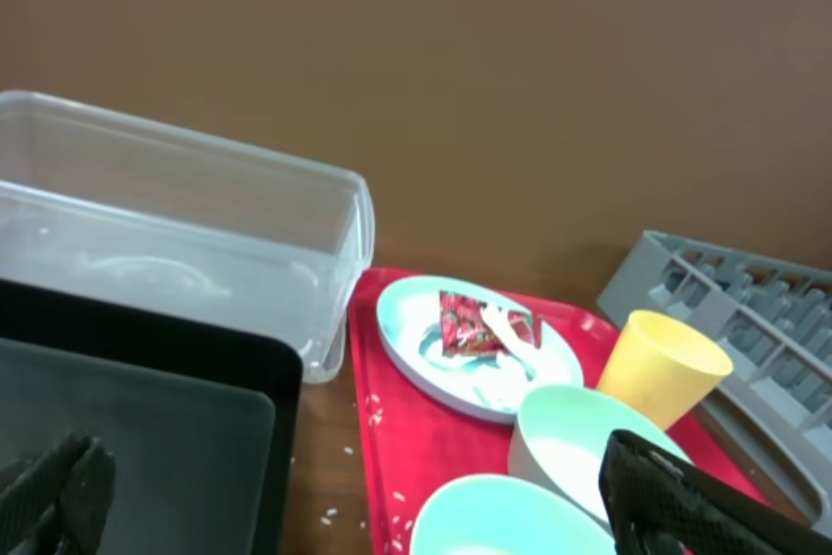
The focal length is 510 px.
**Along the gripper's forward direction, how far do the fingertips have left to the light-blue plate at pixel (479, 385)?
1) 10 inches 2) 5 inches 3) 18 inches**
1) 10 inches

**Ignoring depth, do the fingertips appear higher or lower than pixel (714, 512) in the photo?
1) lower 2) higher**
2) higher

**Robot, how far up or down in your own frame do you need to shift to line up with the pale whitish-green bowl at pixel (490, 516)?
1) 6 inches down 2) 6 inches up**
1) 6 inches down

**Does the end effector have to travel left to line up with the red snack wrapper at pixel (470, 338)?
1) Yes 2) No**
2) No

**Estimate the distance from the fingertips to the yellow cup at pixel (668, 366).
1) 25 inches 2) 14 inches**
2) 14 inches

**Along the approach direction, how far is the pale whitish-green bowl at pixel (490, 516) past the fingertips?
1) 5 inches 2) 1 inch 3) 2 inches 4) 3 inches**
1) 5 inches

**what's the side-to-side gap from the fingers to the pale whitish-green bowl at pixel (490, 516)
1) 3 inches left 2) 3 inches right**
2) 3 inches right

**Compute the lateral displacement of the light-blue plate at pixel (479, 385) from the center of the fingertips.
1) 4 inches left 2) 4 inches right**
2) 4 inches right

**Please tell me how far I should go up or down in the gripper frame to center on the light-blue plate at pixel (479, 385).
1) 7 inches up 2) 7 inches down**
2) 7 inches down

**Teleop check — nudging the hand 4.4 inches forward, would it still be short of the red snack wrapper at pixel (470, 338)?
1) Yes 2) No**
1) Yes

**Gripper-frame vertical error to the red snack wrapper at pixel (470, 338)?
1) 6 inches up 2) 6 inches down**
2) 6 inches down

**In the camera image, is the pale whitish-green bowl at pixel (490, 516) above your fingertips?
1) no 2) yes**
1) no

